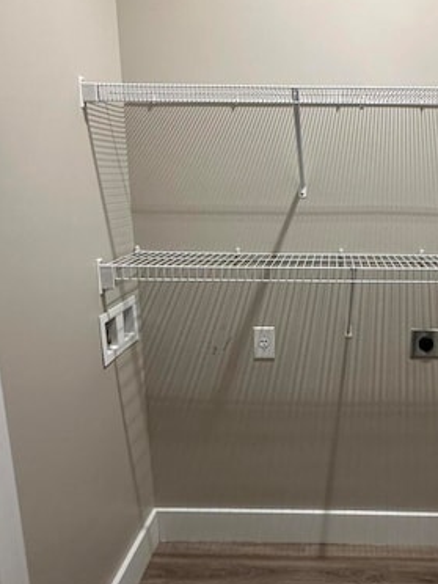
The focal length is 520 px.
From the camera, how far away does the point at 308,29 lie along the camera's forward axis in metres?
1.58

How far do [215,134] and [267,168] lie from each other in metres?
0.19

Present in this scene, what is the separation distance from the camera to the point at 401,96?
141 cm

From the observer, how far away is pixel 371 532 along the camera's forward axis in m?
1.91

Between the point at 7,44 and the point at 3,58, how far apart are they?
4cm

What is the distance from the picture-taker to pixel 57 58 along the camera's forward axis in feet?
4.61

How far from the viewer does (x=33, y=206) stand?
1300 mm

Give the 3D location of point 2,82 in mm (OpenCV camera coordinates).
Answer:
(-417, -426, 1199)

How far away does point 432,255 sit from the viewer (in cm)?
164

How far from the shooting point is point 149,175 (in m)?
1.80

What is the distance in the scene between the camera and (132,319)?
6.11ft

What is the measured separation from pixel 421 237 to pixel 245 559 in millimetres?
1351

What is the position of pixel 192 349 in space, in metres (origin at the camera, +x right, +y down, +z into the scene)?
(-0.07, 0.21, 1.92)

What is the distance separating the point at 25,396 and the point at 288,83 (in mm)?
1141

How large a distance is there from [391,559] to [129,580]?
3.07 feet

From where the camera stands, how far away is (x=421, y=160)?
1597mm

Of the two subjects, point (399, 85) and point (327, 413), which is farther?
point (327, 413)

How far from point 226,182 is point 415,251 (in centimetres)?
66

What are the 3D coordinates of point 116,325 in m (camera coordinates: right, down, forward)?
(-0.29, 0.11, 1.74)
